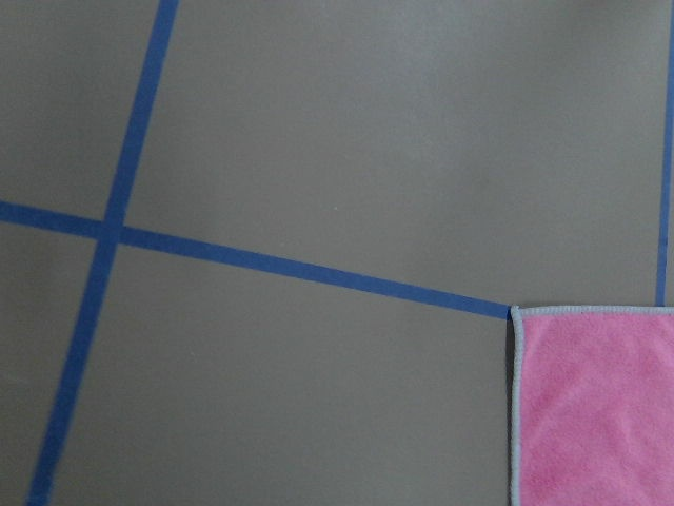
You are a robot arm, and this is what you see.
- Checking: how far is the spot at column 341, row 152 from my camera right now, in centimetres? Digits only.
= 31
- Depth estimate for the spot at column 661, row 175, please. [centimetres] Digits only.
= 41
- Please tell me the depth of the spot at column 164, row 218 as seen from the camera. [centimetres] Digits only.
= 27
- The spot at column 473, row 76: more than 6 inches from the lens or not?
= Yep
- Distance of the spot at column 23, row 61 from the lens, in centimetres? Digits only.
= 25
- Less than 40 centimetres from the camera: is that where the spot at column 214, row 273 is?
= Yep
